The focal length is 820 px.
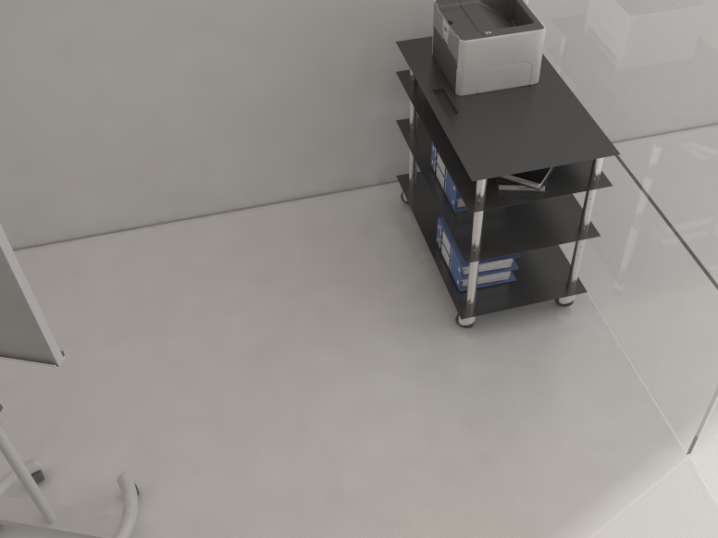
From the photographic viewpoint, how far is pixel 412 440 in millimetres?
3101

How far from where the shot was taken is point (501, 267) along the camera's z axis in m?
3.42

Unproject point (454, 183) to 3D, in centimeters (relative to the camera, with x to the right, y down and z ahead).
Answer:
(36, -32, 307)

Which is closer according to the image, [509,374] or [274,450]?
[274,450]

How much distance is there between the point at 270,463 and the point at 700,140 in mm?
1874

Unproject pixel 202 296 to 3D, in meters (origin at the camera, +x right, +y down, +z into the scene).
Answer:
(-0.69, 0.12, 3.69)

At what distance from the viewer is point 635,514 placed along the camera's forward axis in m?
2.84

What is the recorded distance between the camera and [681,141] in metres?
2.66

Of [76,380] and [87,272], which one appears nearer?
[76,380]

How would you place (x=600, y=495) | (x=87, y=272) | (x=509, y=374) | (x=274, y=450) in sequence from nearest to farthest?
1. (x=600, y=495)
2. (x=274, y=450)
3. (x=509, y=374)
4. (x=87, y=272)

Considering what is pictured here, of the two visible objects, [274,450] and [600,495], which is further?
[274,450]

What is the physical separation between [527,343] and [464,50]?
1.22 m

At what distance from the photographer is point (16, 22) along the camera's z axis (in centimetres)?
323

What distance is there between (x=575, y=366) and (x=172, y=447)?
1.63 meters

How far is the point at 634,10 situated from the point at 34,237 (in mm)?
2799

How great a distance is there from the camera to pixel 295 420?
319cm

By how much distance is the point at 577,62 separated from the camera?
329 centimetres

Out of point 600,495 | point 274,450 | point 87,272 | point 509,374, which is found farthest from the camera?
point 87,272

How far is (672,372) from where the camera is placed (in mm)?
2995

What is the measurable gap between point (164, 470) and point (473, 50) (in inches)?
76.5

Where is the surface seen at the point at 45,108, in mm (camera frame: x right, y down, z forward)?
(-1293, -663, 3499)

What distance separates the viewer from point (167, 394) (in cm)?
331

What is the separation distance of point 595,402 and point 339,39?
188cm
